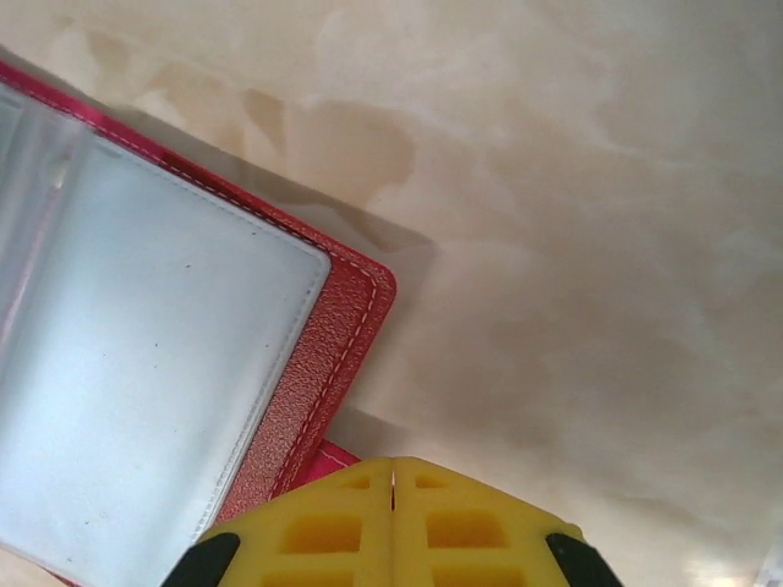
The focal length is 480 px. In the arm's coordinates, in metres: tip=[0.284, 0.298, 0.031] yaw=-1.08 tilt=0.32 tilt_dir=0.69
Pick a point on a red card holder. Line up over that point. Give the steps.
Red card holder: at (346, 321)
Spot straight below the gripper: (399, 433)
Gap right in the picture ≈ -0.013 m
Gap up in the picture ≈ 0.027 m
Picture right, in the arm's axes = (cos(yaw), sin(yaw)) = (cos(-1.08), sin(-1.08)) = (0.471, -0.882)
Picture up, in the arm's axes = (-sin(yaw), cos(yaw)) = (0.882, 0.471)
Move = gap right × picture right + gap up × picture up = -0.013 × (0.471, -0.882) + 0.027 × (0.882, 0.471) = (0.018, 0.024) m
Goal = tip + move = (0.284, 0.298) + (0.018, 0.024) = (0.302, 0.322) m
Distance to move = √(0.018² + 0.024²) = 0.030 m
Lined up before the move (within 0.02 m)? 0.030 ≥ 0.02, so no
